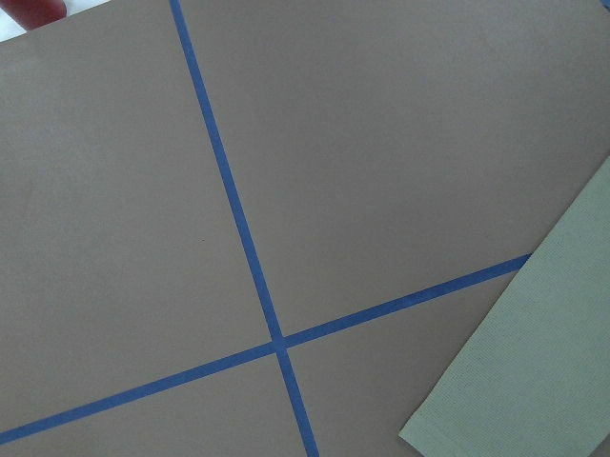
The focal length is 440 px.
Which lies at the greater depth: the surface at (17, 90) or the surface at (383, 321)?
Answer: The surface at (17, 90)
Estimate the distance from the camera to the surface at (315, 282). [meters]
Answer: 0.399 m
Checking: how far is the surface at (142, 379) from my camera right now? [meters]
Answer: 0.397 m
How far is the surface at (575, 322) from me, looking through this camera? [meters]
Answer: 0.373 m
